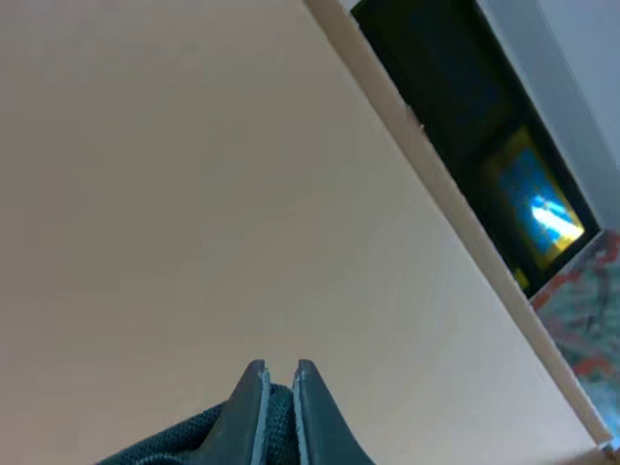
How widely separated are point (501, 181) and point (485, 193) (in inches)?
5.15

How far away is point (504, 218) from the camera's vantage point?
9.307ft

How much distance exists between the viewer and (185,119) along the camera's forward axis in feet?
1.387

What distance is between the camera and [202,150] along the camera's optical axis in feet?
1.439

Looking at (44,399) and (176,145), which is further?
(44,399)

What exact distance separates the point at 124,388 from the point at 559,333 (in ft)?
9.342

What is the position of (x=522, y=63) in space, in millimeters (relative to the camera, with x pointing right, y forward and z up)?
(1225, 2473, 975)

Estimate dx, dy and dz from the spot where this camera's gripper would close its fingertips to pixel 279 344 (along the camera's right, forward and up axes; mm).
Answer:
(-34, 458, -114)

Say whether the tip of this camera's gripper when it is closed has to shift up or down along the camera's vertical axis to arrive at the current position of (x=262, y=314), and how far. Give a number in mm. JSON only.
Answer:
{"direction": "down", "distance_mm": 70}

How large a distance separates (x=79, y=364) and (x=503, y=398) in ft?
2.149

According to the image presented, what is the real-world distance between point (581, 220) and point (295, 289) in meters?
3.110

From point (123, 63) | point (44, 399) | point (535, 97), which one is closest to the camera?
point (123, 63)

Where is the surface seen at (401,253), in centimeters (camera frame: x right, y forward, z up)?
(11.9, 55.8, -2.8)

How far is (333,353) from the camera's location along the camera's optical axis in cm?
58.4

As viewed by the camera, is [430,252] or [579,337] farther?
[579,337]

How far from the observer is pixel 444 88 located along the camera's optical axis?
242.9cm

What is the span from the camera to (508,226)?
2862 mm

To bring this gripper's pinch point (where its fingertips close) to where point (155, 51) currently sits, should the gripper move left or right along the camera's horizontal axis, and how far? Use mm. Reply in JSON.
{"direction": "left", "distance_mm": 142}

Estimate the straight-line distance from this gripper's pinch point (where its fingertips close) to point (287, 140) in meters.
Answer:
0.392

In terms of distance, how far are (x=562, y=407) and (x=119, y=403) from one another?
0.747 metres

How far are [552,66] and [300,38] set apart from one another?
2418mm

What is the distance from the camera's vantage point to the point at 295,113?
454mm

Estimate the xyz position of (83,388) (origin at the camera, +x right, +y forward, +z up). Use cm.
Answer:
(-27.5, 49.1, -18.9)

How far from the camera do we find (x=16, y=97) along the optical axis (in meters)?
0.372

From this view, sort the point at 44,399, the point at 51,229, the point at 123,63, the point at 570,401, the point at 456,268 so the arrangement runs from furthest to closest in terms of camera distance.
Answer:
1. the point at 570,401
2. the point at 456,268
3. the point at 44,399
4. the point at 51,229
5. the point at 123,63

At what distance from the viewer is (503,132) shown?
262.6 cm

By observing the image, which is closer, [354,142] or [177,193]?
[177,193]
